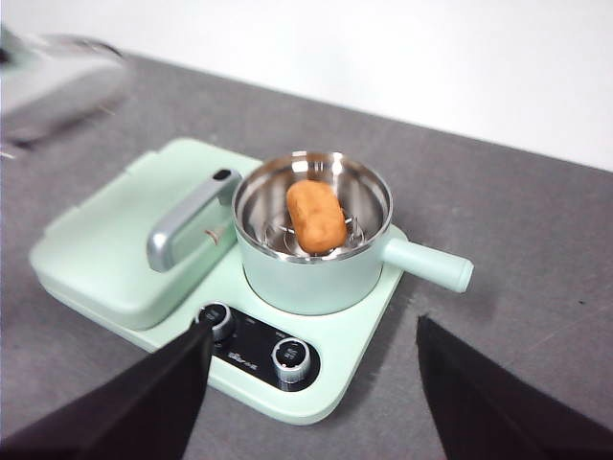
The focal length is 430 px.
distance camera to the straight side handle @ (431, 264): 392 mm.
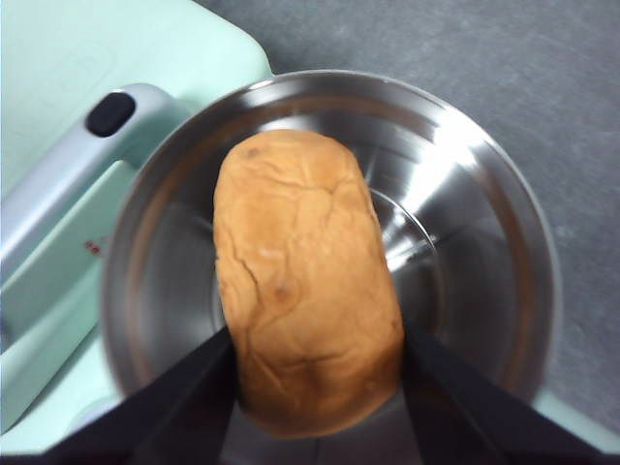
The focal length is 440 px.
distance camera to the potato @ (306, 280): 105 mm.
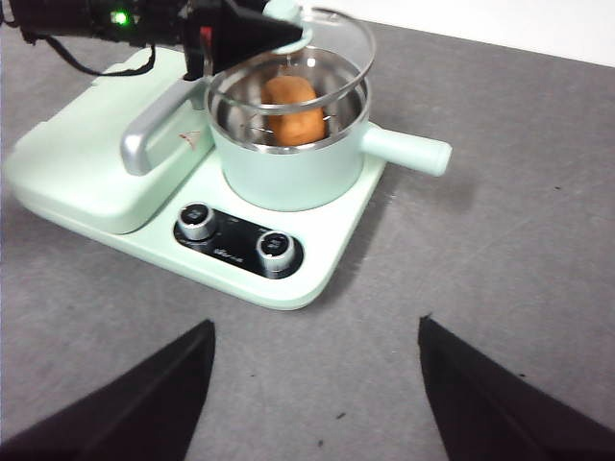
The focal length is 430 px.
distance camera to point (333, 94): 385 mm.
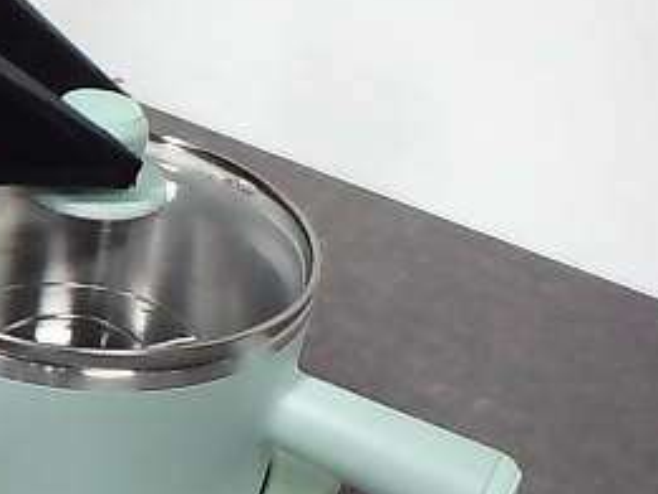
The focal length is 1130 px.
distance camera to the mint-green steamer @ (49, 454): 325 mm.
